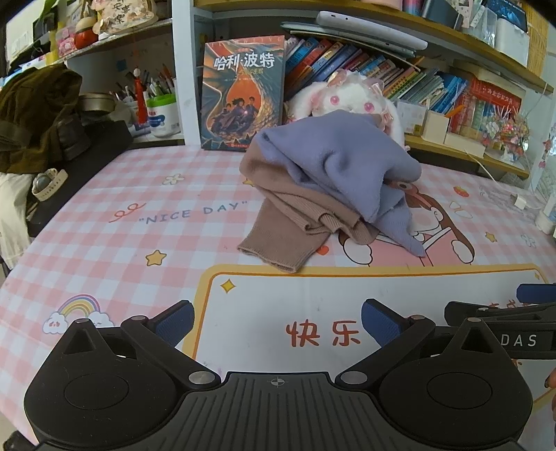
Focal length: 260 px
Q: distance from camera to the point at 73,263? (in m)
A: 0.26 m
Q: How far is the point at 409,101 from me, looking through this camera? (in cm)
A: 49 cm
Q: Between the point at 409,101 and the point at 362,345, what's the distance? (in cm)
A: 55 cm
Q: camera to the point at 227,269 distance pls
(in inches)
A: 10 in
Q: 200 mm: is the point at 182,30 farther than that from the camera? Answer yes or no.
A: Yes
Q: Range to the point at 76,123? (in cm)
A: 38 cm
